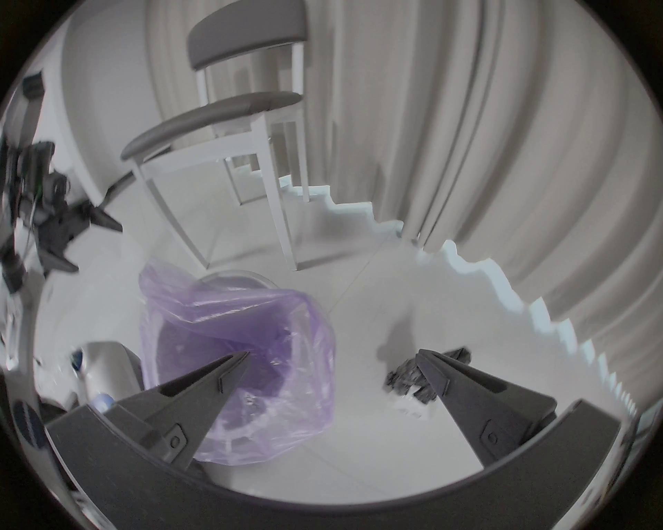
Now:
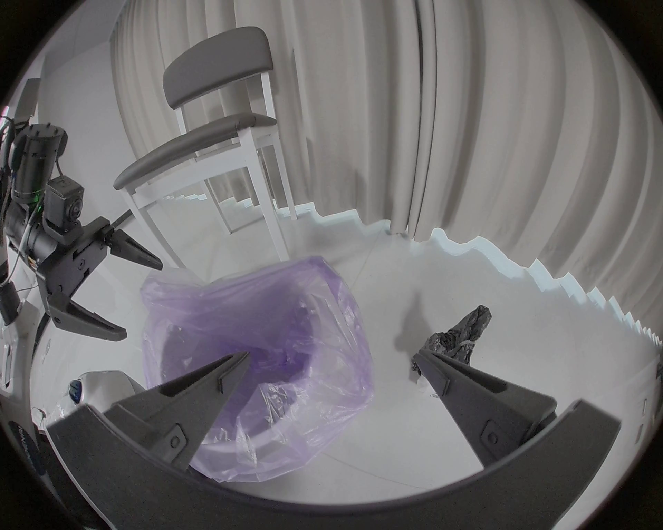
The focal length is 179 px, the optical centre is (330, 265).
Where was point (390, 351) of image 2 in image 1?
[371, 359]
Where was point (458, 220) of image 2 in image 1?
[472, 239]
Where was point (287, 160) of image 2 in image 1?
[308, 138]
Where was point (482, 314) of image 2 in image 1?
[463, 356]
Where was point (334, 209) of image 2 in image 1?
[349, 198]
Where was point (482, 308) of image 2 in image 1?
[464, 351]
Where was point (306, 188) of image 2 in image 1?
[325, 170]
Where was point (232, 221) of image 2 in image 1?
[243, 191]
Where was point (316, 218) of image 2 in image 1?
[328, 204]
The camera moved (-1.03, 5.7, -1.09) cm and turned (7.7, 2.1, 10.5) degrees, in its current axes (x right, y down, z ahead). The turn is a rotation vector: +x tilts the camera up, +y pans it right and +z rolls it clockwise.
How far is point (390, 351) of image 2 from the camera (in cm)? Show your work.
Match in image 1: (371, 359)
Lens distortion: too large to triangulate
Depth ≈ 37.5 cm
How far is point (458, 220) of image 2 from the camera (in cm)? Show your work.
Match in image 1: (472, 239)
Lens distortion: too large to triangulate
Depth ≈ 51.5 cm
